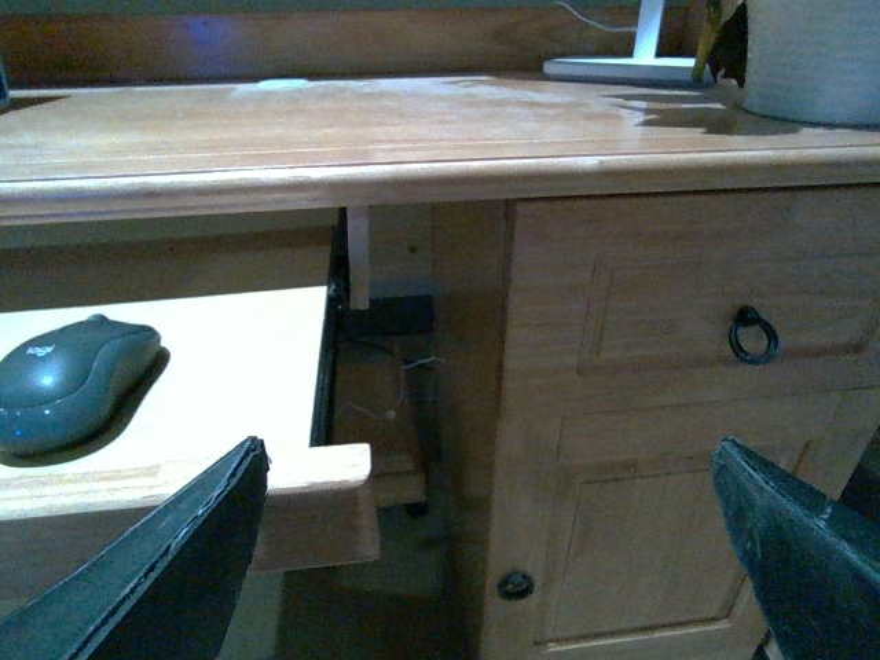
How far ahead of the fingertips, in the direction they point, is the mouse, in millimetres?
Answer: 112
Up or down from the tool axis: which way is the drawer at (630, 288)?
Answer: down
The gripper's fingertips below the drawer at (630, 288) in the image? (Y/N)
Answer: Y
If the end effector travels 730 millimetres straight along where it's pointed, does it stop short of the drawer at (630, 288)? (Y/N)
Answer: N
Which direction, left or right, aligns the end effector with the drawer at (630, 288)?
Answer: right
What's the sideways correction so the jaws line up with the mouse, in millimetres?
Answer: left 166
